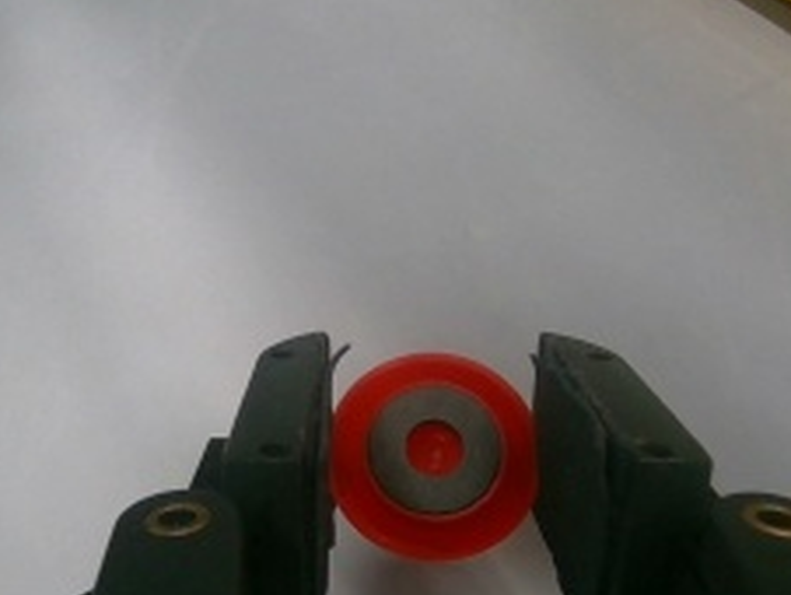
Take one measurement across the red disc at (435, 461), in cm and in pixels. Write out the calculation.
Physical size ≈ 2.4 cm
Endpoints: (435, 355), (435, 558)
Apparent size = 558 - 355 = 203 px
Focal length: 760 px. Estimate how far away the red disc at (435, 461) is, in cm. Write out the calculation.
Depth = focal length * physical size / apparent size = 760 * 2.4 / 203 = 9.0 cm
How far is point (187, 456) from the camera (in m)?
0.13
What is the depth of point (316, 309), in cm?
14.9
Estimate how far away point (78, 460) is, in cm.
13.3
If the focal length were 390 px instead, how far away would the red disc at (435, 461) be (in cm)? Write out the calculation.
Depth = focal length * physical size / apparent size = 390 * 2.4 / 203 = 4.6 cm
